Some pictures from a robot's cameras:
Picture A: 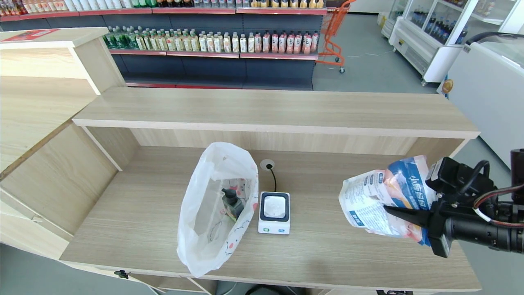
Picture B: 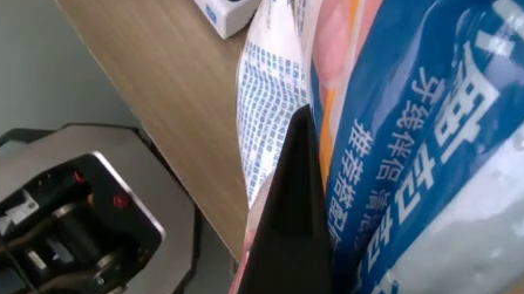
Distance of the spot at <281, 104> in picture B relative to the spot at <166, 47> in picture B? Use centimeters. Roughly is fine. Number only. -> 31
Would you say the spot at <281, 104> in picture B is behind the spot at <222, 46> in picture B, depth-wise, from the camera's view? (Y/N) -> N
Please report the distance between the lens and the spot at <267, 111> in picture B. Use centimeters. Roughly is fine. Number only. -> 13
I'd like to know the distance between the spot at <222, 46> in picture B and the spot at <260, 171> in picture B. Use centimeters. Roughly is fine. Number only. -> 30
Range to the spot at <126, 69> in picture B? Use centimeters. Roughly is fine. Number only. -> 40
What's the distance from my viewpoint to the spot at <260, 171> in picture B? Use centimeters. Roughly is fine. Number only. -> 14
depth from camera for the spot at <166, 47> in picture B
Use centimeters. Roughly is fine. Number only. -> 41
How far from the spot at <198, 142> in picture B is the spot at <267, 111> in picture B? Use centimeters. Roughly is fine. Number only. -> 27
